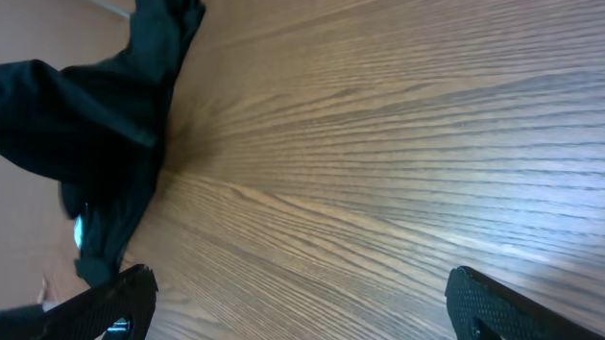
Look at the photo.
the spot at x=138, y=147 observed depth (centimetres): 54.2
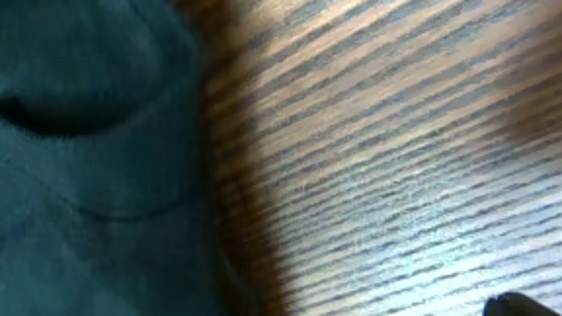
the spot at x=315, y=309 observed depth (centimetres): 15.3
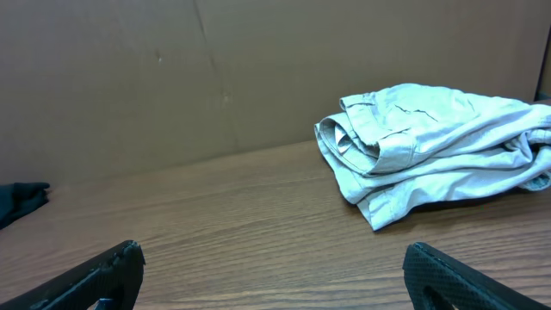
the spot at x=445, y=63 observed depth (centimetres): 56.0
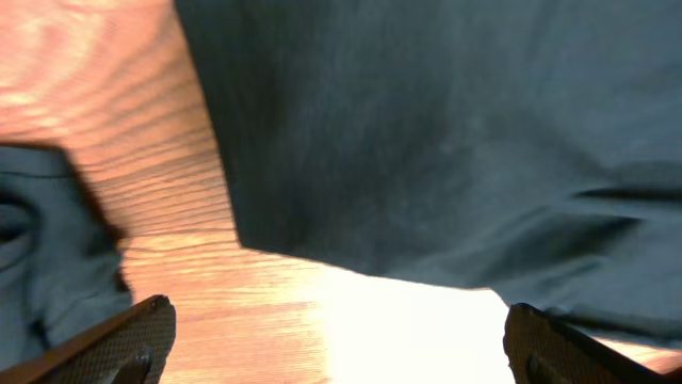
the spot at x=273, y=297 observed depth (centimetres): 24.6
